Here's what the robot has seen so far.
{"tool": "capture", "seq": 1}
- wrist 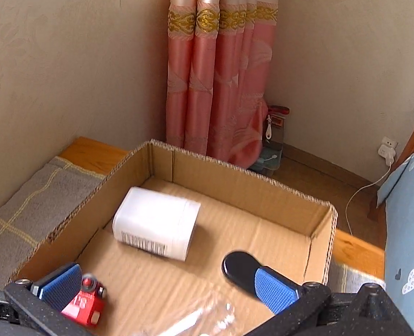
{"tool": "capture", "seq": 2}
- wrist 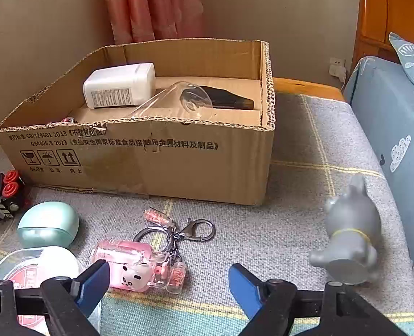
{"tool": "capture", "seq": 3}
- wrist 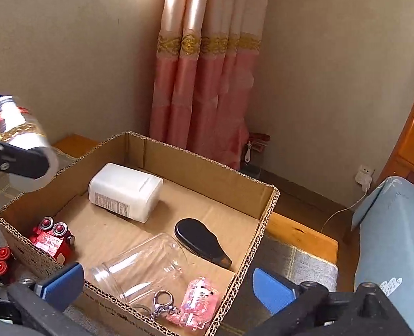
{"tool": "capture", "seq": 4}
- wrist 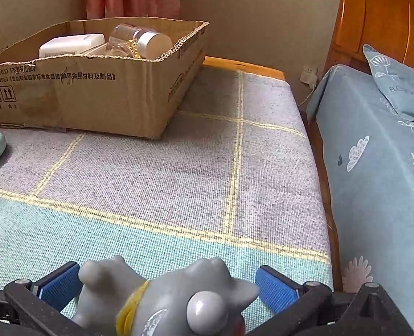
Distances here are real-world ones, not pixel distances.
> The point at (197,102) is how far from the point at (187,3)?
45.0 inches
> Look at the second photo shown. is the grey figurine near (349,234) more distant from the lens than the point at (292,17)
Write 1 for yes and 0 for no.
0
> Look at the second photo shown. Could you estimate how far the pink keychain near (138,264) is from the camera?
6.1 inches
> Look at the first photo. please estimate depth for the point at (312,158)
51.9 inches
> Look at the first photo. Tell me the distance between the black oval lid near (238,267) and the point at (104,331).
6.0 inches
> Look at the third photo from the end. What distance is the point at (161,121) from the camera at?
6.8 inches
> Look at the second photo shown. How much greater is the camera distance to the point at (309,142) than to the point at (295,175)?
1.6 inches
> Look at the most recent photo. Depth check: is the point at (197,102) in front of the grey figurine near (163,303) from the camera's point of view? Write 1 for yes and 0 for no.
0
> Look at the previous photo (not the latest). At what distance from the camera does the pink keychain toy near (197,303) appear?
9.2 inches
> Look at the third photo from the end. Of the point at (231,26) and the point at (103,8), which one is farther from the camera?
the point at (231,26)
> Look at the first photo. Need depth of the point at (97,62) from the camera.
17.1 inches
